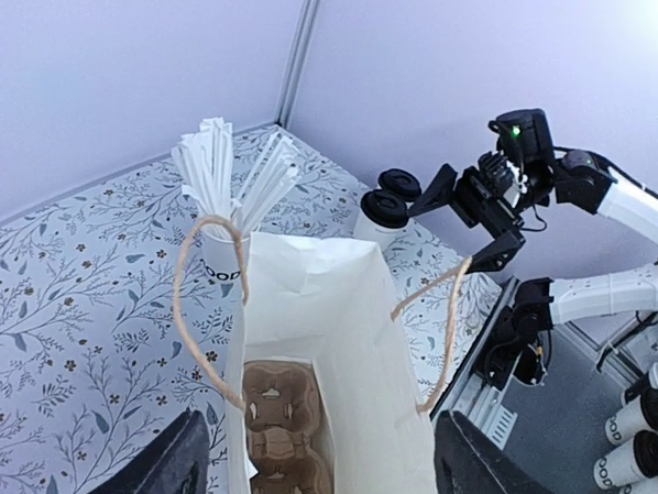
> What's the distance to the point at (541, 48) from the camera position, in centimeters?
55.6 cm
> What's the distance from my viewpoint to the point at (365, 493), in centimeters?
30.6 cm
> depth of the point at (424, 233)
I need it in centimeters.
80.4 cm
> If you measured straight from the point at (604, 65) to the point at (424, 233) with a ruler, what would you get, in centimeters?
51.7 cm
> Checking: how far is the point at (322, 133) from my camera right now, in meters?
0.962 m
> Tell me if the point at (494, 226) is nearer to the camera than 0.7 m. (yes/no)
yes
